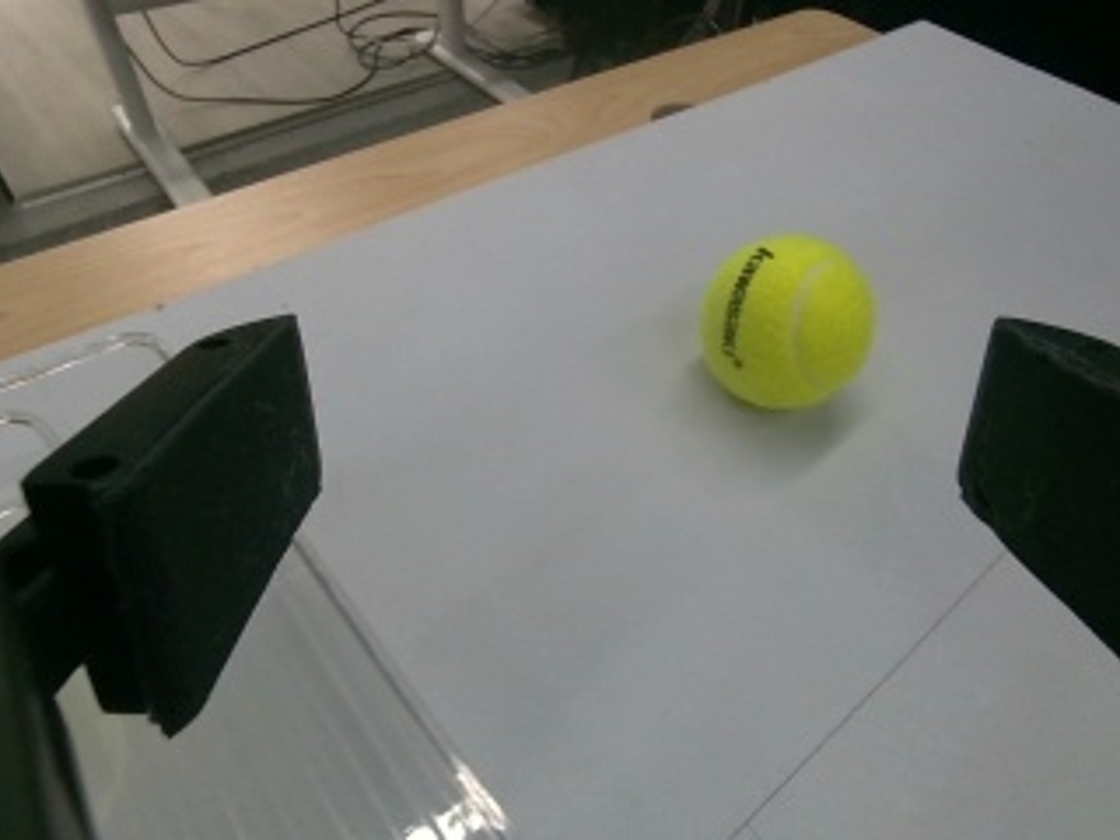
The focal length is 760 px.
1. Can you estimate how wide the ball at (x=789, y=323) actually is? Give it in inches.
2.4
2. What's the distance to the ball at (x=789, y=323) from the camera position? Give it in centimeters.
26.5
